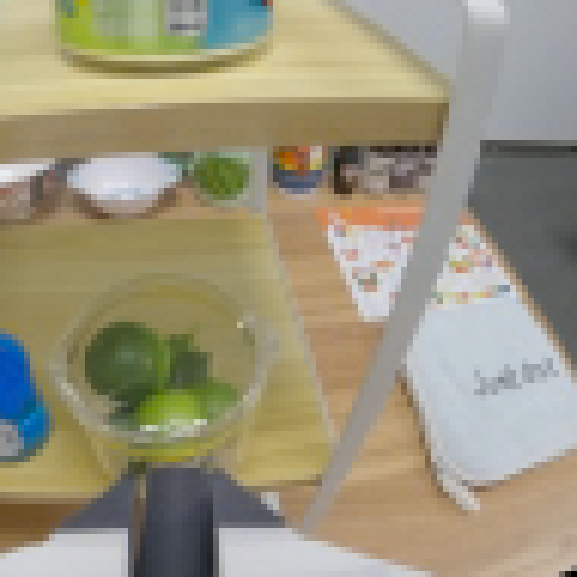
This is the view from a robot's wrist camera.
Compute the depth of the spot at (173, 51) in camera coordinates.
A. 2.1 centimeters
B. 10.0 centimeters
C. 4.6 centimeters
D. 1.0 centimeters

B.

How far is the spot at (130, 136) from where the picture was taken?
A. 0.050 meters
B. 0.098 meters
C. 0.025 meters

B.

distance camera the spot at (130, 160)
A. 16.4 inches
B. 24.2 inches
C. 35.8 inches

B.

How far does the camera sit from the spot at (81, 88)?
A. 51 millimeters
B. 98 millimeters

B.

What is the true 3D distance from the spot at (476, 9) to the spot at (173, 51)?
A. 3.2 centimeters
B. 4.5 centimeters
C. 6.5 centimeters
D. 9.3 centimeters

C.

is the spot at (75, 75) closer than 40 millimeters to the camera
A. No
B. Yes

A.

